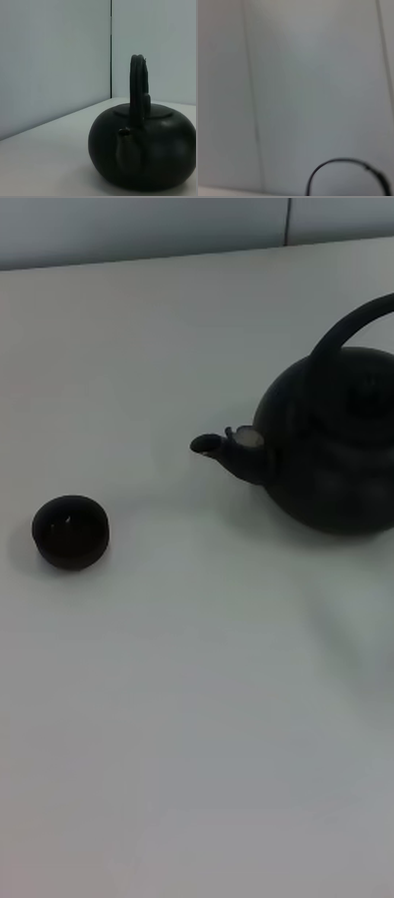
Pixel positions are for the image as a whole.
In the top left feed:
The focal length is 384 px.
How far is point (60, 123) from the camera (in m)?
0.75
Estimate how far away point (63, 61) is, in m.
0.79
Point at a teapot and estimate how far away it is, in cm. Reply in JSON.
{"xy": [145, 147], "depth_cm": 41.7}
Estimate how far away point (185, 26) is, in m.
0.84
